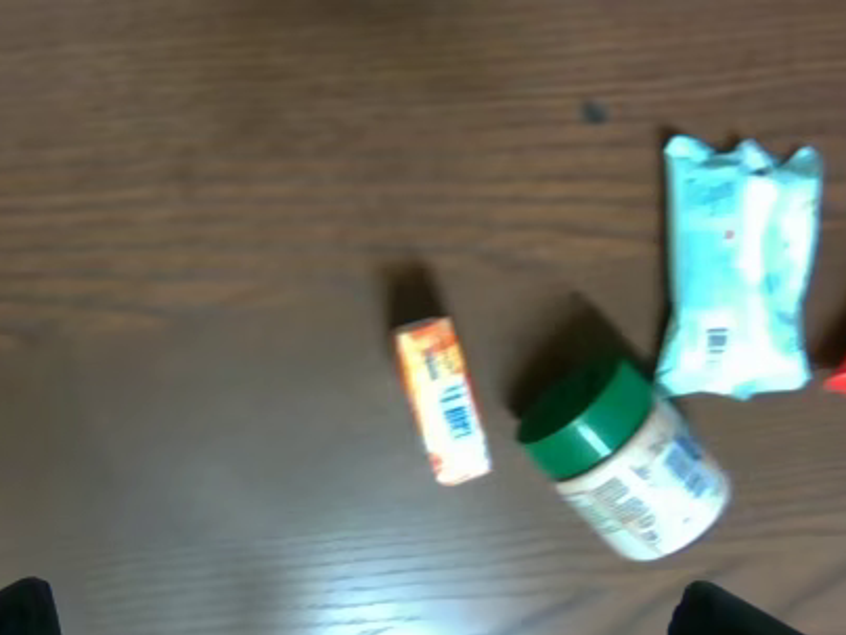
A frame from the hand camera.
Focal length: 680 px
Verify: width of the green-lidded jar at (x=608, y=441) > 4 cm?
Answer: yes
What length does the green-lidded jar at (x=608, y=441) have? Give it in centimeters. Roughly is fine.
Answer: 9
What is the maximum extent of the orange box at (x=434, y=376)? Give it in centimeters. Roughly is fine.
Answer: 8
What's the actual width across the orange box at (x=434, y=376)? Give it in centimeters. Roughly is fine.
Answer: 3
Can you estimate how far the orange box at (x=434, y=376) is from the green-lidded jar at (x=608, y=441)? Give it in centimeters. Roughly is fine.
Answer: 8
